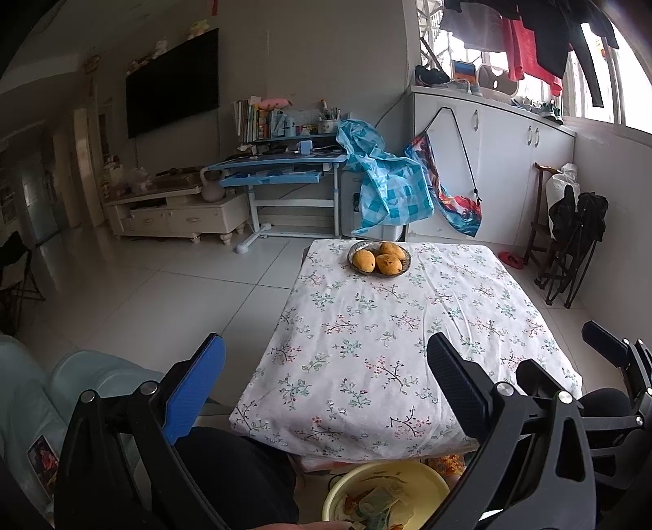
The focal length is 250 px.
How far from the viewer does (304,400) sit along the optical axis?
287mm

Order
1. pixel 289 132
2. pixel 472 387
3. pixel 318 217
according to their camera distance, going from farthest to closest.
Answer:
pixel 318 217 > pixel 289 132 > pixel 472 387

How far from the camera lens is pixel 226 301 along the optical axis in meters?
1.161

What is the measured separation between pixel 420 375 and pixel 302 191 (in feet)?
5.065

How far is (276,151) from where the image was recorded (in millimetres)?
1457

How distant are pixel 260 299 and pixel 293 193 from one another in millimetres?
843

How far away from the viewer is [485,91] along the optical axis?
1.095m

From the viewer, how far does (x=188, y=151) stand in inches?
68.42

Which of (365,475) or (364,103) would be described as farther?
(364,103)

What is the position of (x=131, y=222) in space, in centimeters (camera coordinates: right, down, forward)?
(-180.6, -39.4, 180.8)

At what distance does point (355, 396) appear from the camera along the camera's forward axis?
29.2 centimetres

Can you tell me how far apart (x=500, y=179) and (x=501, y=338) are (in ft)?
4.221

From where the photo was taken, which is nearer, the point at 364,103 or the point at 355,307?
the point at 355,307

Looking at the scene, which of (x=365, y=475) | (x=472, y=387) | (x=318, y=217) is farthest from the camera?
(x=318, y=217)

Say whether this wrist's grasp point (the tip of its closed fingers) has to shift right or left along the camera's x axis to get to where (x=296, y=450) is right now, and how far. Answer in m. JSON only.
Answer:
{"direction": "left", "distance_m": 0.040}

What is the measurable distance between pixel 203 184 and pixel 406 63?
1.557 meters

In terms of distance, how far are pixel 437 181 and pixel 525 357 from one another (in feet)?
3.796

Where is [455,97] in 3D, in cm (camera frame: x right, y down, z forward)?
(71.9, -92.2, 101.3)

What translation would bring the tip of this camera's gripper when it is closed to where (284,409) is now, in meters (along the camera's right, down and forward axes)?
(-0.051, 0.146, 0.146)

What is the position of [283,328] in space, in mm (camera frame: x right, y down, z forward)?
(-71, 110, 419)

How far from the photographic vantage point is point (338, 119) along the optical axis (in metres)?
1.340

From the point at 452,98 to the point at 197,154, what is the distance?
189.5cm

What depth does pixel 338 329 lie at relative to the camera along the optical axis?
1.329 feet

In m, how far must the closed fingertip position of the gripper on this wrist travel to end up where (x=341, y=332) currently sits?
0.280

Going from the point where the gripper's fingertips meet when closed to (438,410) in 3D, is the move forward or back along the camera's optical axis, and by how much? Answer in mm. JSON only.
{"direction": "forward", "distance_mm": 128}

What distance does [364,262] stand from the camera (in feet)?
1.776

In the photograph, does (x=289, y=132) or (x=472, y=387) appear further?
(x=289, y=132)
